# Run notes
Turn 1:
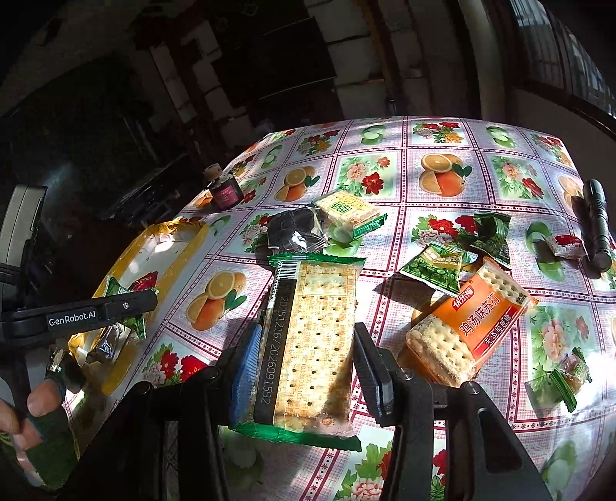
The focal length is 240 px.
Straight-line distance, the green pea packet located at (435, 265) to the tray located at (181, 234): 0.409 meters.
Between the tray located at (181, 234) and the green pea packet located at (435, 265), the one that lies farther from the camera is the tray.
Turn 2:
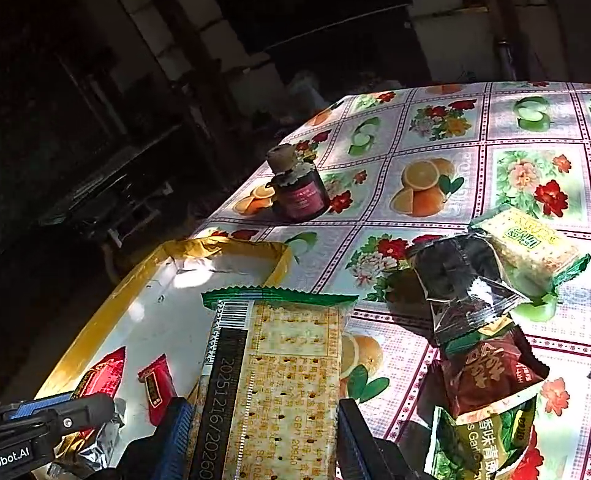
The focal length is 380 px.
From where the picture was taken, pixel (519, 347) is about 0.188 meters away.
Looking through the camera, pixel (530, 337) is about 0.212 meters away.
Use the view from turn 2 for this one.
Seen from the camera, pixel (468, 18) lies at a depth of 1.797 meters.
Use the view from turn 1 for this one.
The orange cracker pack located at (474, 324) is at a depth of 0.135 meters.
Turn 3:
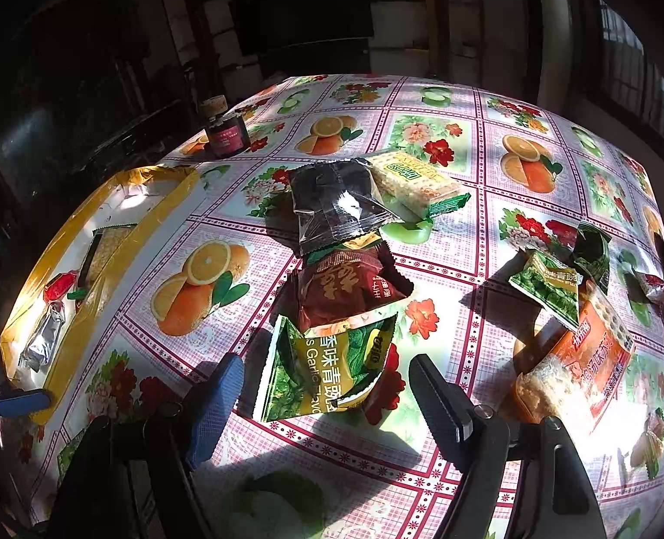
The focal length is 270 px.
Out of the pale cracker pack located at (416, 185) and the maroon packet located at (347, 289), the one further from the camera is the pale cracker pack.
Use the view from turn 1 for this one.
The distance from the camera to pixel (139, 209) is 1.439 meters.
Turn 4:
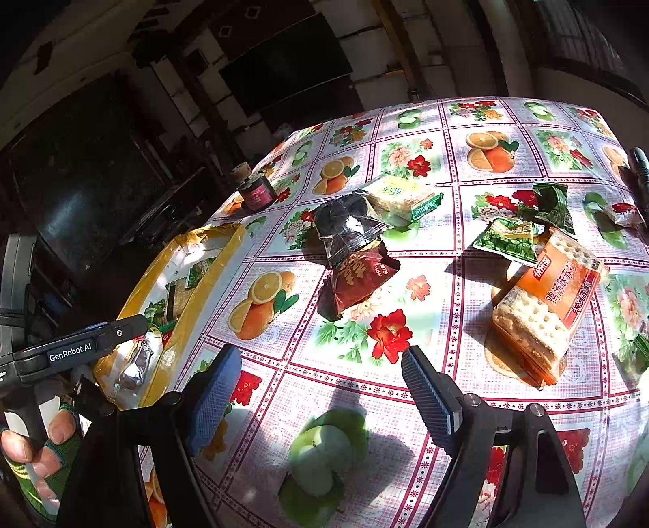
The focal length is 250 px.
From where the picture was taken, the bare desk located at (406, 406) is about 0.135 meters away.
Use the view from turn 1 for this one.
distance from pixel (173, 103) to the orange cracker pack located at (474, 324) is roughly 3.615 meters
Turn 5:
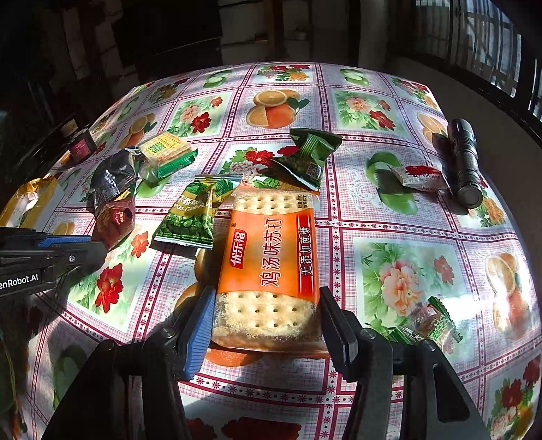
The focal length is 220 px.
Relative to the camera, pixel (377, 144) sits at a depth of 0.220 meters.
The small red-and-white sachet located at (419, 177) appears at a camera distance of 0.173 meters.
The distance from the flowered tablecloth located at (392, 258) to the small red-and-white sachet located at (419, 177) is 0.097 meters.
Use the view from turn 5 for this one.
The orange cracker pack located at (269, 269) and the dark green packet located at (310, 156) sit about 0.114 meters from each other.
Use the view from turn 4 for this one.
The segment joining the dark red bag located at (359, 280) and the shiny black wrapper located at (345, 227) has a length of 0.066 meters.
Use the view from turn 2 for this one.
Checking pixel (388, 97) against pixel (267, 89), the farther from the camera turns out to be pixel (267, 89).
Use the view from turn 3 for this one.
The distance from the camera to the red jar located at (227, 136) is 0.316 meters.
